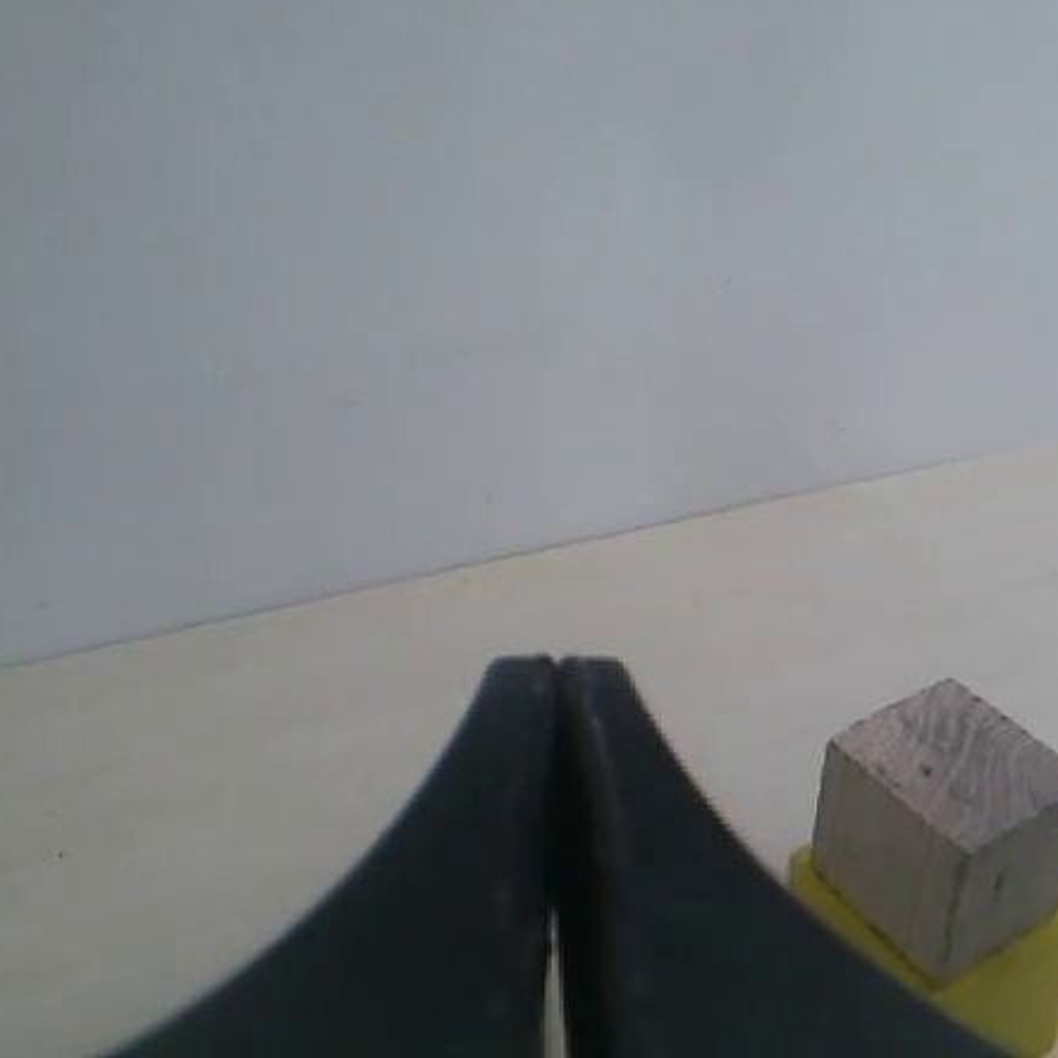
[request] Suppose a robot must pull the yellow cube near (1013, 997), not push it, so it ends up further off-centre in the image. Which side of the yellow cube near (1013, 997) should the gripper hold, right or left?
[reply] right
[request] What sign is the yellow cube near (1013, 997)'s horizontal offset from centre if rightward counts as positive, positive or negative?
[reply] positive
